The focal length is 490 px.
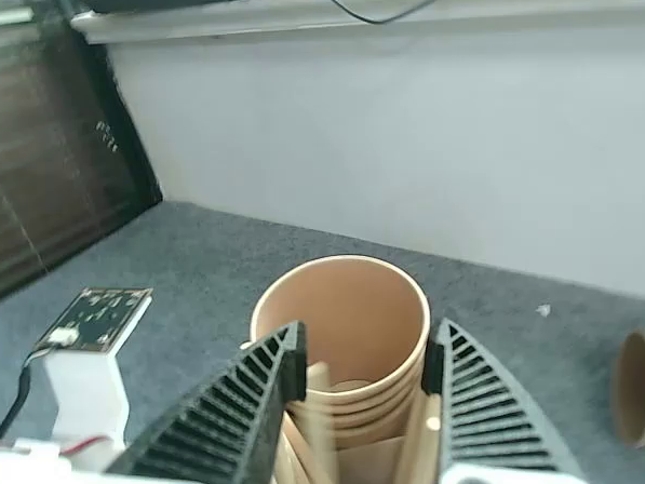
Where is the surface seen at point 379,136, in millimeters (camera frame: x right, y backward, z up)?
(61, -512, 112)

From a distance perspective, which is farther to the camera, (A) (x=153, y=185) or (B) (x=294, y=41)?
(A) (x=153, y=185)

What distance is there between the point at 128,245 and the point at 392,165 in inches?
15.53

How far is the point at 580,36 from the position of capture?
0.359 m

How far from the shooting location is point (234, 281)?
1.873ft

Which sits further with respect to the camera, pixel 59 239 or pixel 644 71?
pixel 59 239

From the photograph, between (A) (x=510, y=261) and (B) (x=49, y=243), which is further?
(B) (x=49, y=243)

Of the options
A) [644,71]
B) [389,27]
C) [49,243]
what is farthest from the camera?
[49,243]

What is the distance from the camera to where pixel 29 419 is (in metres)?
0.436

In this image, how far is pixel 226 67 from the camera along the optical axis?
58.3cm

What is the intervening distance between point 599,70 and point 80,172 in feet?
2.147

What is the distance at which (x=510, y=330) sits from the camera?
0.422 meters

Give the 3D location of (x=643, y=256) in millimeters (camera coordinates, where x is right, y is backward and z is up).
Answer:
(280, -416, -13)

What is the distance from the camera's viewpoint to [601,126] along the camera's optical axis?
38.6 centimetres

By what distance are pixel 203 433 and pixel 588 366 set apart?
1.221 feet

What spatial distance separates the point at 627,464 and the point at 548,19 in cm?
31.8

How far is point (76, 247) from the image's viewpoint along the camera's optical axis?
725 mm

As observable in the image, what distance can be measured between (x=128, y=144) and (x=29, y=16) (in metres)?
0.200

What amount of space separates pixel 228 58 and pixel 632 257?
0.471 m

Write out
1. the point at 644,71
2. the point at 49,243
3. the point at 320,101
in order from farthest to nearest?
1. the point at 49,243
2. the point at 320,101
3. the point at 644,71

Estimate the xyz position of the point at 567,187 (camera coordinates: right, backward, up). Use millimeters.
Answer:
(218, -426, 49)

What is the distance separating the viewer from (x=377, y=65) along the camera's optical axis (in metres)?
0.470

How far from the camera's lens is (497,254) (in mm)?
498
